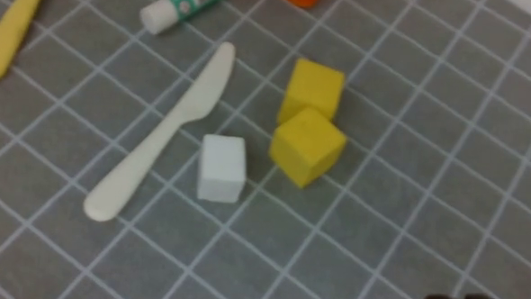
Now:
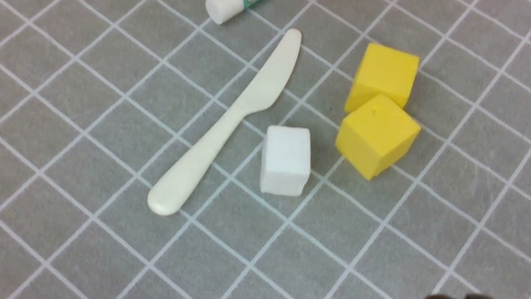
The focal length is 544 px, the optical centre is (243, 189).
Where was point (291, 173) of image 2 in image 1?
[227, 180]
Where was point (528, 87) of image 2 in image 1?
[442, 103]
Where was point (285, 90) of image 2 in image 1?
[221, 101]
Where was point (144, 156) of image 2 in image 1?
[80, 163]
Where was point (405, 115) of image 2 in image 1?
[333, 127]
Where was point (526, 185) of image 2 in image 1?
[442, 194]
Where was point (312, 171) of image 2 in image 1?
[248, 179]
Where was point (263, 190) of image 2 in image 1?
[200, 197]
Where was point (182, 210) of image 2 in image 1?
[119, 216]
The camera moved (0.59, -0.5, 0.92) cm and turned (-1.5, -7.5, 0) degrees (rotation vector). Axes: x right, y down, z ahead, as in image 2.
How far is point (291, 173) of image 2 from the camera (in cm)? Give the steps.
Same point in image 1: (227, 180)
Lens distortion: small
Without the rotation = (227, 180) rotated by (1.5, 7.5, 0) degrees = (298, 166)
Disparity in x = 298 − 291 = 7 px, too small to triangulate
Estimated depth ≈ 32.9 cm
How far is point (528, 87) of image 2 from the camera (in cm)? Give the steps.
Same point in image 1: (442, 103)
Lens distortion: small
Without the rotation = (442, 103) rotated by (1.5, 7.5, 0) degrees = (528, 83)
Disparity in y = 83 − 87 = -4 px, too small to triangulate
Estimated depth ≈ 41.0 cm
